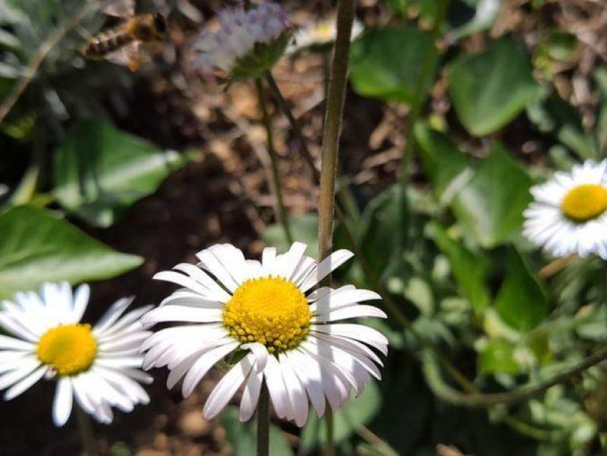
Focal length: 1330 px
The point at 265,42 is more remote from the camera than the yellow disc floret seen at 268,314 by 2.8 cm.
The depth offset of the bee seen at 127,40 relative to the white daisy flower seen at 267,331 is 5.7 cm.
The z-distance from the camera to the green stem seen at 273,164 is 22.3 cm.
Judging by eye, the point at 391,149 is 31.3 cm from the camera.
In camera coordinates, the point at 301,178 has a depth of 30.8 cm.
In camera coordinates, the point at 536,350 has a depth of 24.4 cm.
A straight line from the point at 391,149 to the yellow disc floret seen at 268,314 would be 14.5 cm long.
